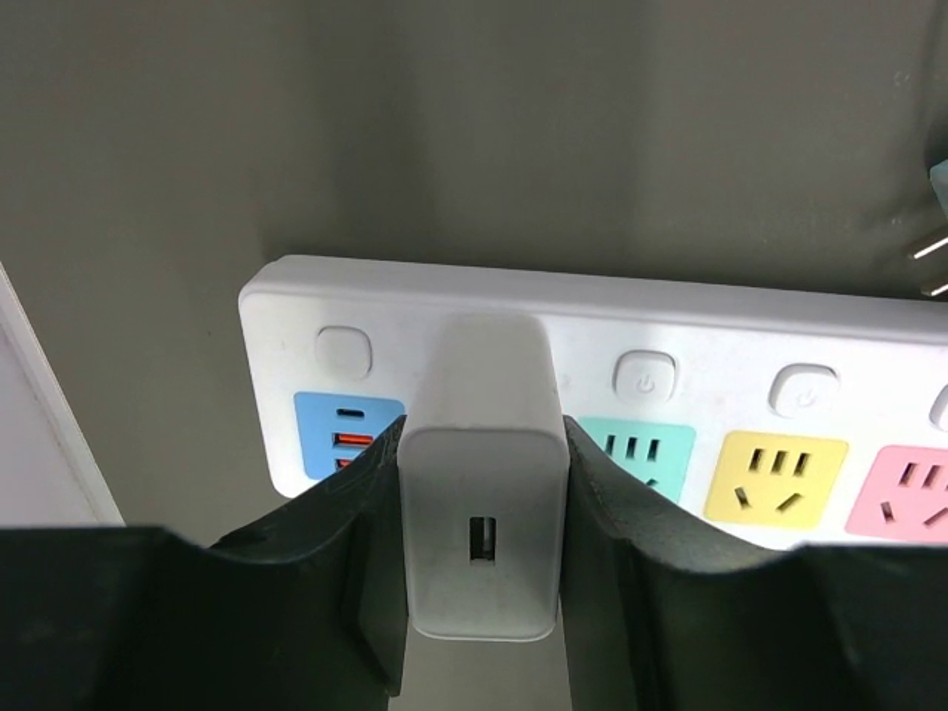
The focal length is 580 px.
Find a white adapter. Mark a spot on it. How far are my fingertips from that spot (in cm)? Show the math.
Where the fingertips would meet: pixel (485, 431), depth ≈ 14.9 cm
White adapter: pixel (482, 448), depth ≈ 10.7 cm
Ahead = object depth - fingertip depth = 10.7 - 14.9 = -4.2 cm
Right of the fingertips ≈ -0.1 cm
Down from the fingertips ≈ -0.2 cm
Straight-line distance = sqrt(ahead^2 + right^2 + down^2) = sqrt((-4.2)^2 + (-0.1)^2 + (-0.2)^2) = 4.2 cm
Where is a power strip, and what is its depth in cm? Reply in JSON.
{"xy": [785, 414], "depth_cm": 15.5}
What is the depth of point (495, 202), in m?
0.168
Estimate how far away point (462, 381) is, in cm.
12.2
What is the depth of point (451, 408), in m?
0.112
